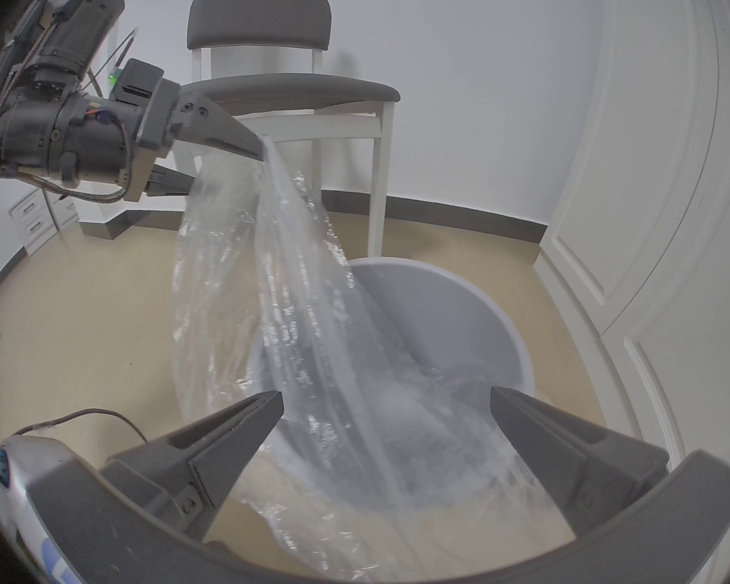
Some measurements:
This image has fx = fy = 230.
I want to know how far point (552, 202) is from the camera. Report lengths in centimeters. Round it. approx. 69 centimeters
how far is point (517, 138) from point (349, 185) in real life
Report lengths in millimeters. approx. 658 millimeters
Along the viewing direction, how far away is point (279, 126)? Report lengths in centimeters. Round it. approx. 27 centimeters
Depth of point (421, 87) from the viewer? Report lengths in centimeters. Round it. approx. 56 centimeters
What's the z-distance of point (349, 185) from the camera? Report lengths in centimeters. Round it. approx. 84 centimeters
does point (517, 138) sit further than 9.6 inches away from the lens yes
